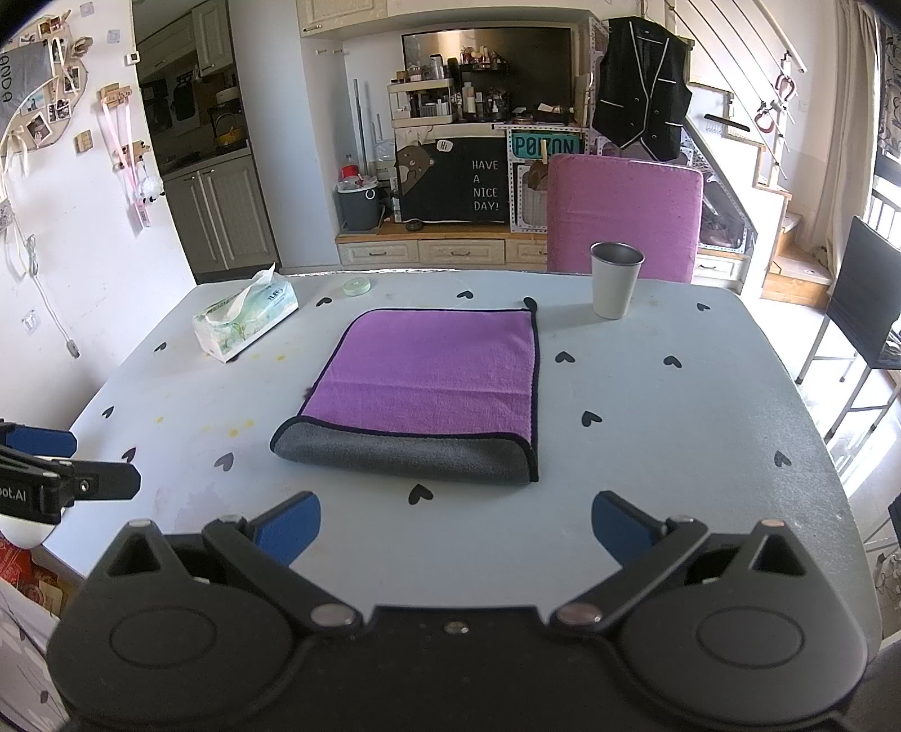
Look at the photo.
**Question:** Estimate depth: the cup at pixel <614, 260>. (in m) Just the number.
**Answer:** 0.59

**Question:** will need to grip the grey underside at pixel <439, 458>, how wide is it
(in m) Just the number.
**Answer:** 0.04

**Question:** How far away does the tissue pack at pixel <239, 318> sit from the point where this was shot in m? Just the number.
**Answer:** 0.60

